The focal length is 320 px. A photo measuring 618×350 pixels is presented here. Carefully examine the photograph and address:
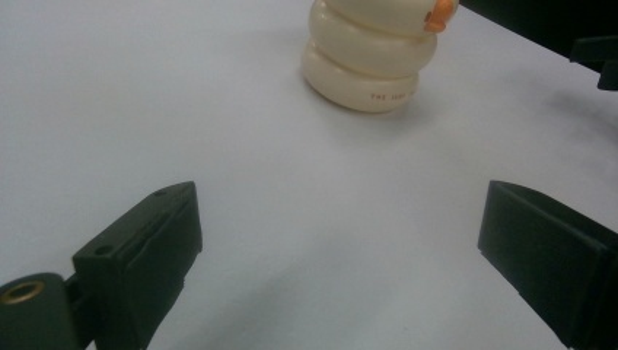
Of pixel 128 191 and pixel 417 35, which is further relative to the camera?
pixel 417 35

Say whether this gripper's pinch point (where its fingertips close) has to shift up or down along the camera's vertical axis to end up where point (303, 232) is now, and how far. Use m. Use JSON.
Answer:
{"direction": "down", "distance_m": 0.023}

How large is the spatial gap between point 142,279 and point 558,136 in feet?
1.22

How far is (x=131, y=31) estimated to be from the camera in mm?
271

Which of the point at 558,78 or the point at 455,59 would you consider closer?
the point at 455,59

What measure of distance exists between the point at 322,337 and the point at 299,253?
0.04 meters

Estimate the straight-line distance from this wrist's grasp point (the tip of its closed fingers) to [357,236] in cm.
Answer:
6.9

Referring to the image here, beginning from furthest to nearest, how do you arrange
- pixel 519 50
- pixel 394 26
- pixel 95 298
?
1. pixel 519 50
2. pixel 394 26
3. pixel 95 298

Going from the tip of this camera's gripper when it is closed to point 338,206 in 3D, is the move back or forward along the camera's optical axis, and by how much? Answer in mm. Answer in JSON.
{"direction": "forward", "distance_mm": 74}

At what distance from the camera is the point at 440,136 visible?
10.26 inches

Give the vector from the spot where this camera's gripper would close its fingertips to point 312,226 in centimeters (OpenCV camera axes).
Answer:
(-0.8, 2.1, 6.0)

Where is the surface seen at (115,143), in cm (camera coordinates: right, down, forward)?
(-11.3, -1.8, 18.4)

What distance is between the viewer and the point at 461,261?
178mm

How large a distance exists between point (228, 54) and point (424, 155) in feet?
0.61

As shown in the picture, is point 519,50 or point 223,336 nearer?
point 223,336

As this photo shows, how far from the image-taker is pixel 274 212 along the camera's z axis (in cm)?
17.4

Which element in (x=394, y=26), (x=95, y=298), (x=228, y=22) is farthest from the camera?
(x=228, y=22)

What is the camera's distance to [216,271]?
14.5 centimetres

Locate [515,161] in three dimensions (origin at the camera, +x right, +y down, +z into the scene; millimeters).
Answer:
(169, -12, 258)

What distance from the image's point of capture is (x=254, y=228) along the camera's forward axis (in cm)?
16.5

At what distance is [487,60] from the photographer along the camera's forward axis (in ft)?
1.32

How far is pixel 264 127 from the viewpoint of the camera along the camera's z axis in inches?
8.70

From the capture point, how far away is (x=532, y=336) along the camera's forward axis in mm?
157

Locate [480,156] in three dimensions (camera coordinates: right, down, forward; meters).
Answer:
(0.137, -0.015, 0.252)

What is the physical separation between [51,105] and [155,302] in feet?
0.63

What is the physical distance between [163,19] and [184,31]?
0.03 meters

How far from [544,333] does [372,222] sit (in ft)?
0.33
